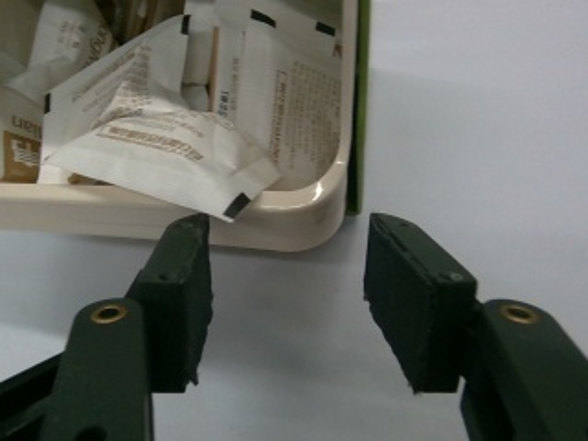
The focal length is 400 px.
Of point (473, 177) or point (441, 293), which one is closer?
point (441, 293)

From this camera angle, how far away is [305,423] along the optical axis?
124 mm

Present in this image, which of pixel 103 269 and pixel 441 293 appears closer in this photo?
pixel 441 293

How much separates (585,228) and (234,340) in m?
0.137

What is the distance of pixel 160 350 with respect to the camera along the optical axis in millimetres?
69

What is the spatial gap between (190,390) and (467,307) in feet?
0.323

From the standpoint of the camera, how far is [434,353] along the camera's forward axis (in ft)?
0.250

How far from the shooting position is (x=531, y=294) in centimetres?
14.4

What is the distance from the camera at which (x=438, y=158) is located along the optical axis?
190 millimetres

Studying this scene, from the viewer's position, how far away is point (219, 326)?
0.484 feet

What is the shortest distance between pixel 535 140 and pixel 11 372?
241 mm

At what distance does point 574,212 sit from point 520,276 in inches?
1.53

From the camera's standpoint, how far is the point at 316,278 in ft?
0.513

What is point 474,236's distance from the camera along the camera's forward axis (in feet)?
0.530

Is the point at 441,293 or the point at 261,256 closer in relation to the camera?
the point at 441,293

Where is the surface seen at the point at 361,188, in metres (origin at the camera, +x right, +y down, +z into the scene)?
(0.028, -0.014, 0.173)

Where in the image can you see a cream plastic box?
(142, 215)

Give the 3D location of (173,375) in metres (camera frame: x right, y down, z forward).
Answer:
(-0.021, 0.028, 0.069)
